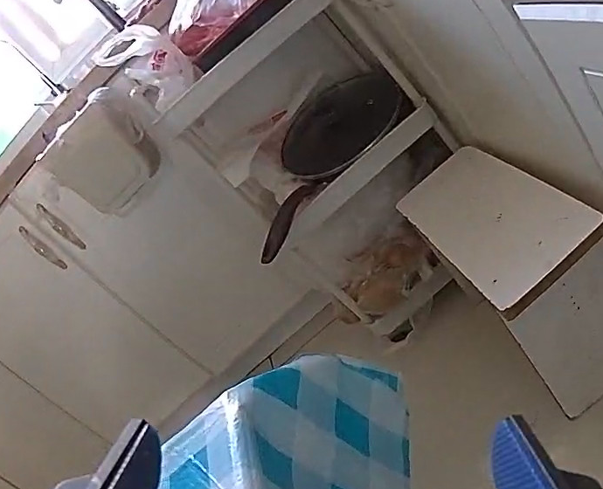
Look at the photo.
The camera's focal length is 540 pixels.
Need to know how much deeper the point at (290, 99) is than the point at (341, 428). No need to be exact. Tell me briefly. 20 inches, approximately.
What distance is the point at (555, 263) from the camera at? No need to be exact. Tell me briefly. That's 22 inches.
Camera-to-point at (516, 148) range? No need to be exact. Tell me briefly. I'd say 28 inches.
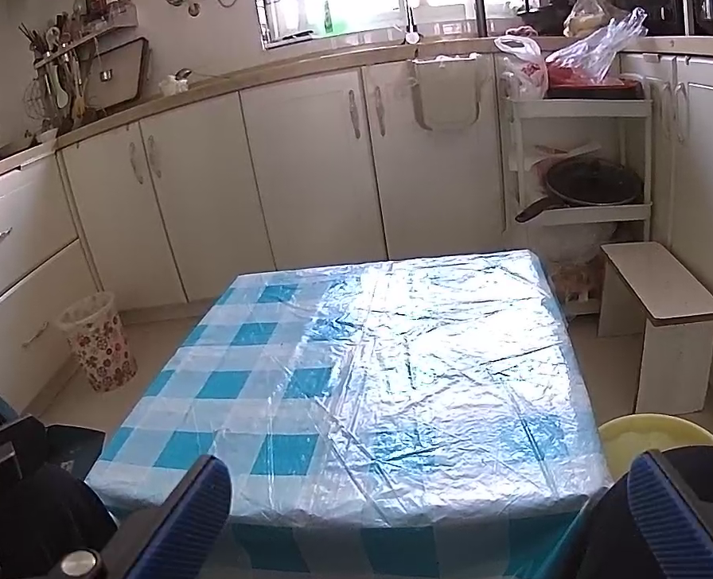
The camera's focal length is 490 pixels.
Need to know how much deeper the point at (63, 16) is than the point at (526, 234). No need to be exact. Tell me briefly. 17 inches, approximately.
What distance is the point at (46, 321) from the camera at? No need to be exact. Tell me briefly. That's 55 inches.
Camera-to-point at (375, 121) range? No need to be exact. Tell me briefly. I'd say 53 inches.
